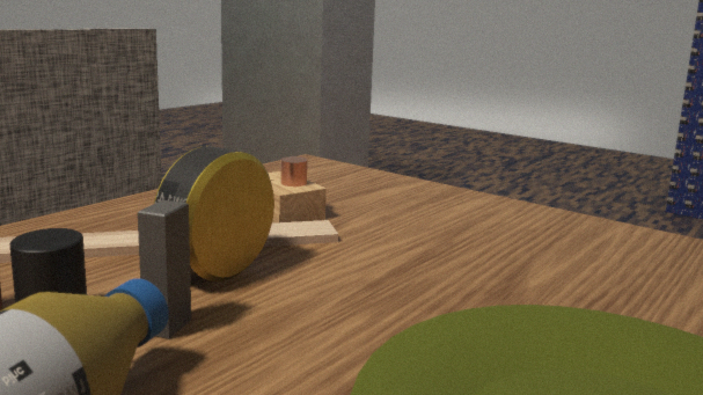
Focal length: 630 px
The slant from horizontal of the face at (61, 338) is 39°.
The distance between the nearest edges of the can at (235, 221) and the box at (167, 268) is 20 mm.
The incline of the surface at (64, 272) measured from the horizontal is 90°.
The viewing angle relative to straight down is 73°.
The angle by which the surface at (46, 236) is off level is 0°.
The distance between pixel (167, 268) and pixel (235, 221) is 82 mm.
